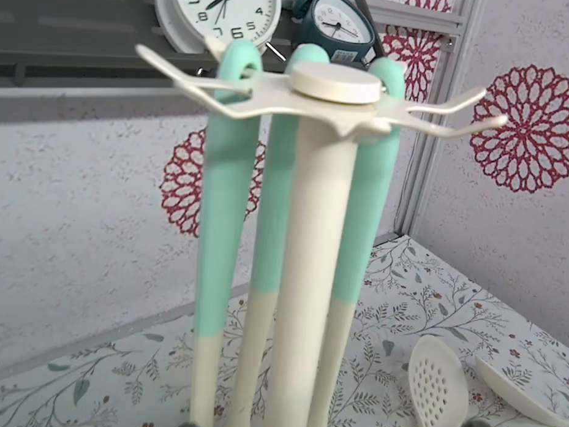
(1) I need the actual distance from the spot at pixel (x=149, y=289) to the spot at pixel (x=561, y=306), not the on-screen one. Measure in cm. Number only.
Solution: 68.0
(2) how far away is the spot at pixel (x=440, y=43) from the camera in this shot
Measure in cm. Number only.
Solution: 71.3
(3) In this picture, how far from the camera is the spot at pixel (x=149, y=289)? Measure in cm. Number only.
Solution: 60.5
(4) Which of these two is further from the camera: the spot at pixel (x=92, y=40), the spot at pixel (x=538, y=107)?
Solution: spot at pixel (x=538, y=107)
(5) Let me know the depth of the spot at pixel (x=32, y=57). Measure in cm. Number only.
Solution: 32.1
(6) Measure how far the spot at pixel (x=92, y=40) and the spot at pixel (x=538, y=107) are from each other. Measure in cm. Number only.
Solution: 65.3
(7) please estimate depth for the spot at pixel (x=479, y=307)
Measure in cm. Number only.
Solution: 67.9
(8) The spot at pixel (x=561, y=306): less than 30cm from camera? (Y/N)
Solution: N.
